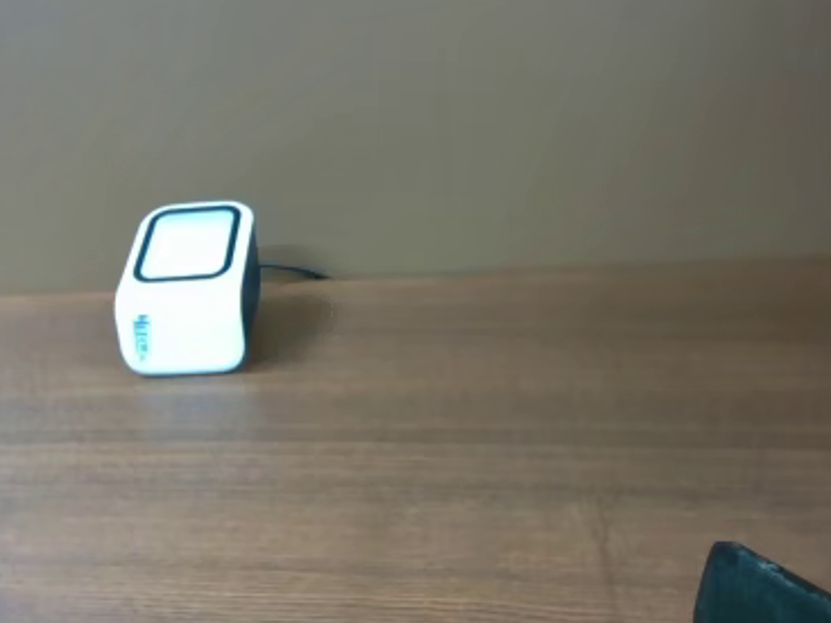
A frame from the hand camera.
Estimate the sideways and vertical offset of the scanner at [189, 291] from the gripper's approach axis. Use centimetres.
You'd move 10.8 centimetres to the left and 12.7 centimetres down.
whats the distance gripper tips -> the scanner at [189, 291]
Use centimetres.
That's about 42.4 centimetres.
